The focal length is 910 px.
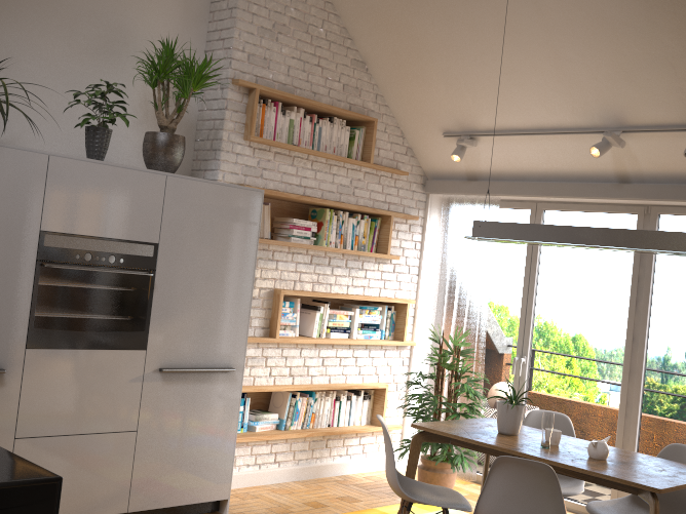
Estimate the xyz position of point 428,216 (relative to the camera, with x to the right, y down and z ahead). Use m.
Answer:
(0.71, -0.33, 7.61)

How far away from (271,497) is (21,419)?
2144 millimetres

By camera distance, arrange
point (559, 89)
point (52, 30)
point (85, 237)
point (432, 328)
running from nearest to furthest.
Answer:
point (85, 237), point (52, 30), point (559, 89), point (432, 328)

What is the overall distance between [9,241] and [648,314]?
4.36m

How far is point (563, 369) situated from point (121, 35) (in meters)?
4.00

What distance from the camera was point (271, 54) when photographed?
621 centimetres

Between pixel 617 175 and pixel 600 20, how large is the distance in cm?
130

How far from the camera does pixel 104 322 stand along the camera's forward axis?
15.8ft

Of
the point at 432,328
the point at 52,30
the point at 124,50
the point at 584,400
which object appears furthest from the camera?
the point at 432,328

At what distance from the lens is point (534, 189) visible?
6846 millimetres

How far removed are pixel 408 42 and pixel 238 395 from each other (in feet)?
9.19

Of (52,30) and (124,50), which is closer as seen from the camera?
(52,30)

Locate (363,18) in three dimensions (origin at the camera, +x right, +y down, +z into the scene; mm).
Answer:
(145, -1732, 6579)

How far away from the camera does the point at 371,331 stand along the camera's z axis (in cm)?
726

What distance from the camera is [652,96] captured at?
228 inches

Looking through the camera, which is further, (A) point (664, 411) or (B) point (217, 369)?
(A) point (664, 411)

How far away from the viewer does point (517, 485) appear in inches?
168

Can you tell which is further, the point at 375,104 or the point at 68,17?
the point at 375,104

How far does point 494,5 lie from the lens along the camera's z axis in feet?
19.3

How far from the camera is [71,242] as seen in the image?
182 inches

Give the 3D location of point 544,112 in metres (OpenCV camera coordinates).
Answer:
(1.38, -1.00, 6.36)

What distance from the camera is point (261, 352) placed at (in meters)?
6.35

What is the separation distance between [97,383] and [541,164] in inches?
144
